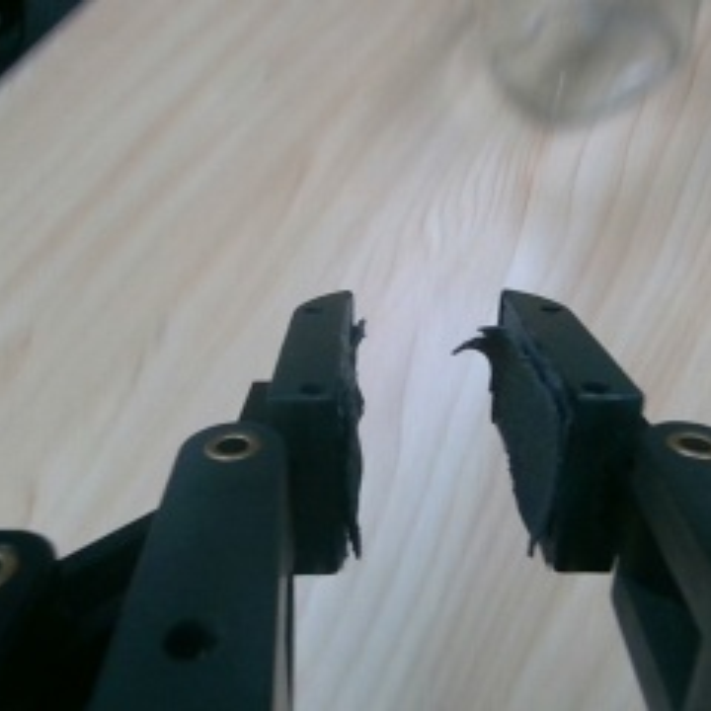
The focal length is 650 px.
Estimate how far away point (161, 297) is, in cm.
27.8
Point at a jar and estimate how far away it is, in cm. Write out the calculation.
Position in the image: (588, 48)
Edges: (490, 63), (676, 63)
Size in the image = 676 - 490 = 186 px
Real size ≈ 7.9 cm
Depth = focal length × real size / size in the image = 650 × 7.9 / 186 = 27.6 cm
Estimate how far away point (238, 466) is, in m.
0.073
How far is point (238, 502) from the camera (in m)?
0.068
